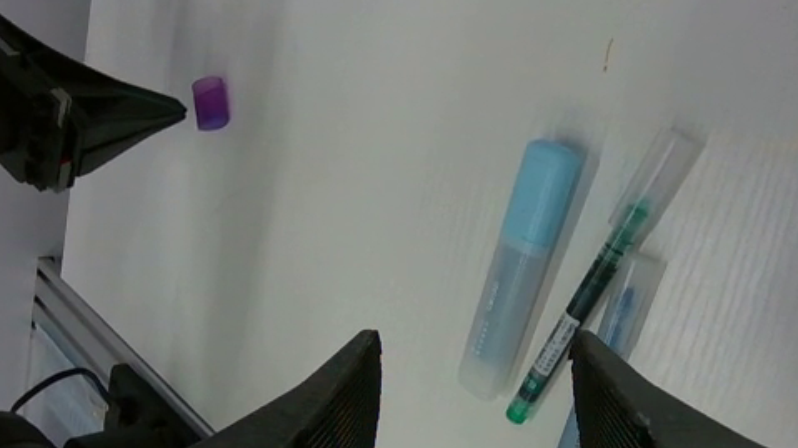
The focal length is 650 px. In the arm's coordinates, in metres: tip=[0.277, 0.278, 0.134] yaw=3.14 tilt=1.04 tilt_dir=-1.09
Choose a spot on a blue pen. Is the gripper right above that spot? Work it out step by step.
Blue pen: at (625, 312)
Spot straight below the gripper: (681, 310)
Offset right in the image ~ -0.021 m
Offset up in the image ~ -0.001 m
Image right, in the arm's axes = (cos(yaw), sin(yaw)) = (cos(3.14), sin(3.14)) = (-1.000, 0.002)
Image up, in the arm's axes = (-sin(yaw), cos(yaw)) = (-0.002, -1.000)
Move = offset right * image right + offset up * image up = -0.021 * (-1.000, 0.002) + (-0.001) * (-0.002, -1.000) = (0.021, 0.001) m
Target = tip + move = (0.277, 0.278) + (0.021, 0.001) = (0.298, 0.279) m
Length of the move = sqrt(0.021**2 + 0.001**2) = 0.021 m
Lined up (within 0.02 m)? 0.021 >= 0.02, so no
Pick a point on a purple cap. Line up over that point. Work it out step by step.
Purple cap: at (210, 90)
Spot straight below the gripper: (681, 310)
Offset right in the image ~ -0.309 m
Offset up in the image ~ 0.132 m
Image right, in the arm's axes = (cos(yaw), sin(yaw)) = (cos(3.14), sin(3.14)) = (-1.000, 0.002)
Image up, in the arm's axes = (-sin(yaw), cos(yaw)) = (-0.002, -1.000)
Move = offset right * image right + offset up * image up = -0.309 * (-1.000, 0.002) + 0.132 * (-0.002, -1.000) = (0.309, -0.133) m
Target = tip + move = (0.277, 0.278) + (0.309, -0.133) = (0.586, 0.145) m
Length of the move = sqrt(0.309**2 + (-0.133)**2) = 0.336 m
Lined up before moving (within 0.02 m)? 0.336 >= 0.02, so no
